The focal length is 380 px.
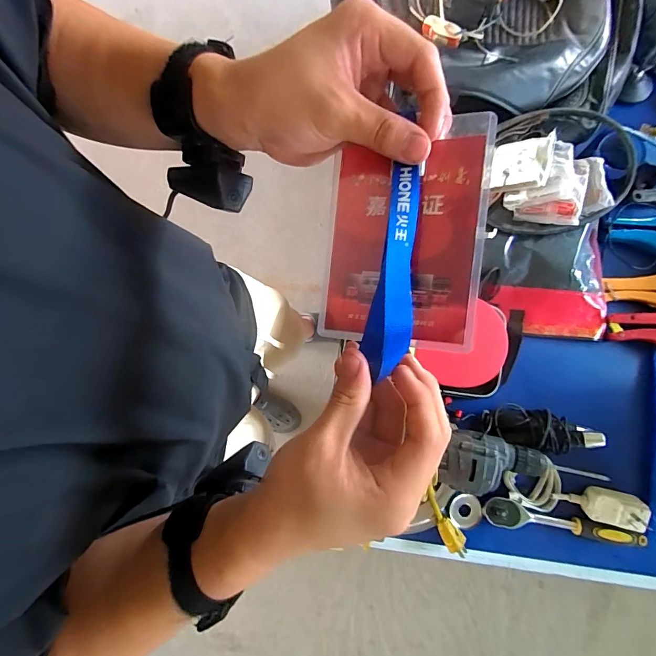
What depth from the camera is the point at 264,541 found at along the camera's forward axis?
0.20 metres

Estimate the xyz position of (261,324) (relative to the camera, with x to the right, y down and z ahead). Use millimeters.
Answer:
(-109, -6, 624)

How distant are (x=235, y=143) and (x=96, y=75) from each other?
0.387 ft

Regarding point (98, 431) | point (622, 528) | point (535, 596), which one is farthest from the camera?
point (535, 596)

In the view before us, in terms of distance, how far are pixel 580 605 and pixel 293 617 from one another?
918mm

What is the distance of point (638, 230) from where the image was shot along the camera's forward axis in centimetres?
69.2

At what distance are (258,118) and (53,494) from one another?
0.835 feet

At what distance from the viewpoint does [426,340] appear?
8.83 inches

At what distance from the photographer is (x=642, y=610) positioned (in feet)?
3.82

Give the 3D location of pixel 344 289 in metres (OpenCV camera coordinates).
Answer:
(0.010, -0.025, 0.246)

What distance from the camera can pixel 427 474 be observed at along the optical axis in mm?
191

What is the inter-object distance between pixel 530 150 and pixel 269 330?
0.52 m

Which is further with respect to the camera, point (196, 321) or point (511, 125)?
point (511, 125)

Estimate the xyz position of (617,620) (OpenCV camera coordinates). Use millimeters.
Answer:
(894, 904, 1171)

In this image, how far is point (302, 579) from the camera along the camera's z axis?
48.65 inches

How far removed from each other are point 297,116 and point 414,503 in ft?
0.72

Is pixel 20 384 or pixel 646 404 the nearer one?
pixel 20 384

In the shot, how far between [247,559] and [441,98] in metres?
0.28

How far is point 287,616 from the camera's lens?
1.20 meters

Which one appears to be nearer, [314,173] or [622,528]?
[622,528]

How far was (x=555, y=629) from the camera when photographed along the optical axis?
46.91 inches

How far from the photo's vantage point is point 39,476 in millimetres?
209

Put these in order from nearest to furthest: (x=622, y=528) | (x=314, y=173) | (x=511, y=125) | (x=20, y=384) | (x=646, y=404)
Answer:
(x=20, y=384) < (x=622, y=528) < (x=646, y=404) < (x=511, y=125) < (x=314, y=173)
